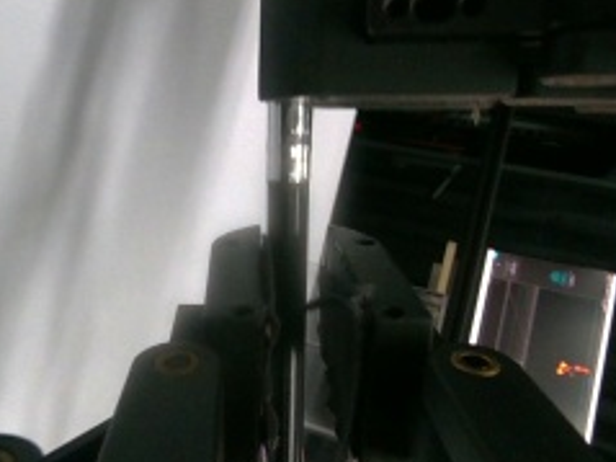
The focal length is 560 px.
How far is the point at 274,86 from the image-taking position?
3.69 inches

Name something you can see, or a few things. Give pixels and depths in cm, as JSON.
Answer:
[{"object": "rod", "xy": [284, 161], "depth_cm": 8.2}]

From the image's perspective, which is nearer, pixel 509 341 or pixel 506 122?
pixel 506 122

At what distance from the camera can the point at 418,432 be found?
76 millimetres

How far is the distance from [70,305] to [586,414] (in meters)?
1.752

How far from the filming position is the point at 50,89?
0.127 meters

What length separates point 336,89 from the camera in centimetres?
8.9

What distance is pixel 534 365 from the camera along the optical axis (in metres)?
1.677

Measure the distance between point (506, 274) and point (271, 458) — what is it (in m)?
1.778

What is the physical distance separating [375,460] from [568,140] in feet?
6.691

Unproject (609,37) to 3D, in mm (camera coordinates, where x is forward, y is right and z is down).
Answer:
(79, 39, -25)

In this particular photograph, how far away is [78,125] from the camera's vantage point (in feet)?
0.459

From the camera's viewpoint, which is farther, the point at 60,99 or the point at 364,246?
the point at 60,99

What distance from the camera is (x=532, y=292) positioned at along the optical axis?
1.739m

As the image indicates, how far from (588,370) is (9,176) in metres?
1.799

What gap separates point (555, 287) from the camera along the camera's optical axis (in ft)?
5.702

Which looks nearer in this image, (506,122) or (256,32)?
(256,32)

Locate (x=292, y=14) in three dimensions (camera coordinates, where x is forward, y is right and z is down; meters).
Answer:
(0.089, -0.003, -0.034)
